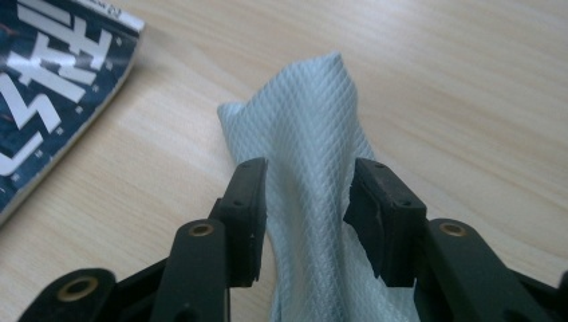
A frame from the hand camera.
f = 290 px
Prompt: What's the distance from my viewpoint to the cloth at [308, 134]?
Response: Somewhere near 3.7 inches.

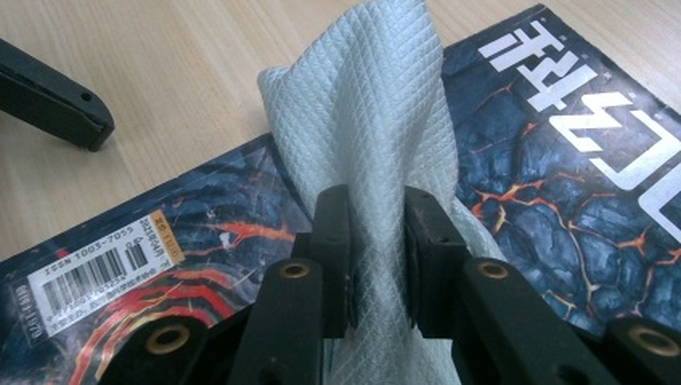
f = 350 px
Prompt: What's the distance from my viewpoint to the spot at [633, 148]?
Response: Somewhere near 5.5 inches.

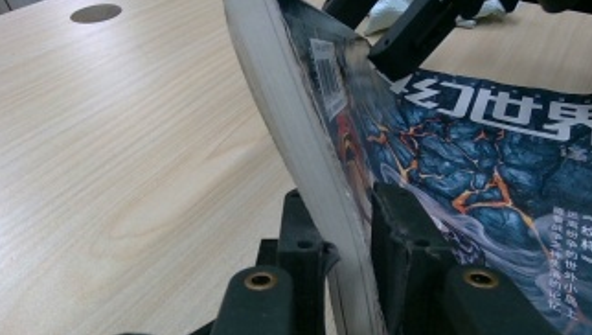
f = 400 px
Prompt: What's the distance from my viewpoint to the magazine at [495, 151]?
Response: Somewhere near 9.2 inches.

